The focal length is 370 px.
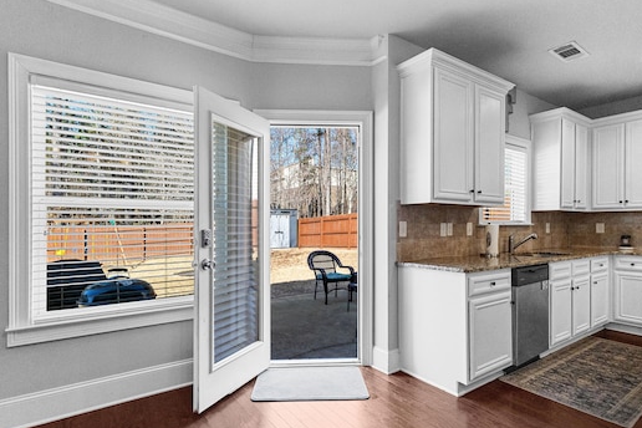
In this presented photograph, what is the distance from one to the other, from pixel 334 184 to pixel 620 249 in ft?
18.9

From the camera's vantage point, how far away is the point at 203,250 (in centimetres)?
242

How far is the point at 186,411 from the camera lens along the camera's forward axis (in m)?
2.38

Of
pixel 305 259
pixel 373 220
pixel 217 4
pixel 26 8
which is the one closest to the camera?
pixel 26 8

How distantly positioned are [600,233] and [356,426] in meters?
4.42

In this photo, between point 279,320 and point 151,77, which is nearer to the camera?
point 151,77

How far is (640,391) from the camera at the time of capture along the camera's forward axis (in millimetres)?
2643

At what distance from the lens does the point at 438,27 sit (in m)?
3.01

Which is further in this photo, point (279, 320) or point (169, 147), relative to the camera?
point (279, 320)

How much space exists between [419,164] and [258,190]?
1.32m

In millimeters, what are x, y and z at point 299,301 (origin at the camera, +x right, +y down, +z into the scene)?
(-360, 1455, 6081)

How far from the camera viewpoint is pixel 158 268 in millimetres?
2694

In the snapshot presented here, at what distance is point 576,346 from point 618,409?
140 cm

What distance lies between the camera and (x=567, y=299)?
3.53 m

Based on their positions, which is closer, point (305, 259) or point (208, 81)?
point (208, 81)

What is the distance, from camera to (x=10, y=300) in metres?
2.15

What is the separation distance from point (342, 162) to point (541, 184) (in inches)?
186

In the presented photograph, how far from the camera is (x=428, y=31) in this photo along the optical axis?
3.07 metres

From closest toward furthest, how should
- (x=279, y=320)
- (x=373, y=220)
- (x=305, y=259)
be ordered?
(x=373, y=220), (x=279, y=320), (x=305, y=259)

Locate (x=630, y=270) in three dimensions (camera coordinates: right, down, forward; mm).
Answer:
(3382, 624, 4062)

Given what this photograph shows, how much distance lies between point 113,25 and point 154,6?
12.3 inches

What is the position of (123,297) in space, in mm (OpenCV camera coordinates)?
(-1385, 592, 2577)

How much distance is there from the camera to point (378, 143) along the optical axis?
3153mm
